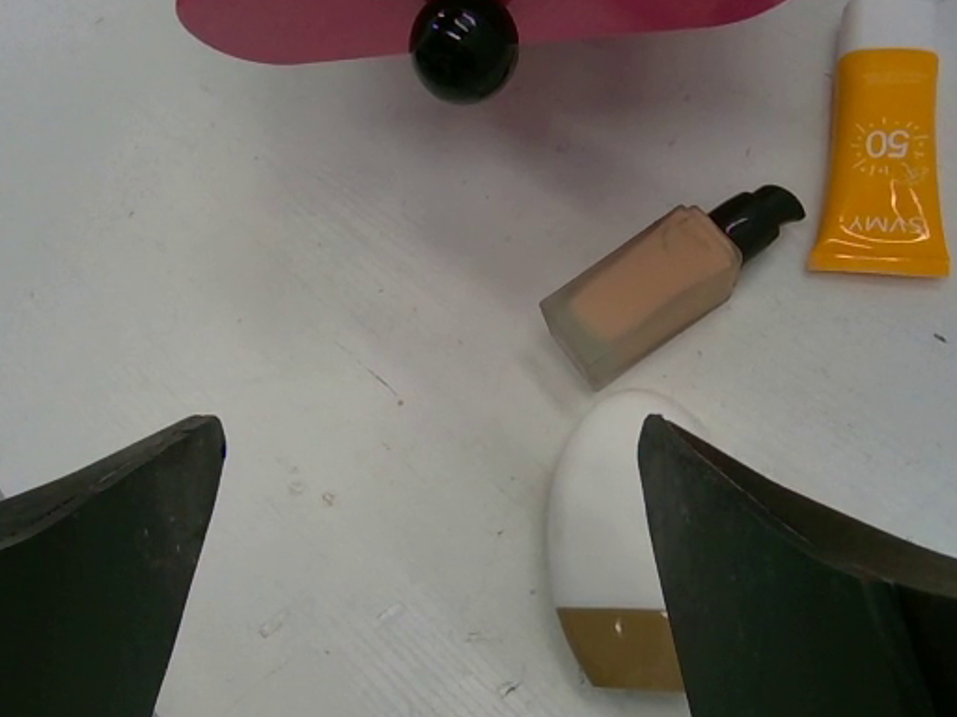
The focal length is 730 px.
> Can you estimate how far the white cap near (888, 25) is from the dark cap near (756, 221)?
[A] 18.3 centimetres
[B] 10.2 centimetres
[B]
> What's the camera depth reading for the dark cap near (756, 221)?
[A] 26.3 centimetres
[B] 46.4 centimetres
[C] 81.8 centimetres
[A]
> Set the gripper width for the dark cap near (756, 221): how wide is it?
2.0 centimetres
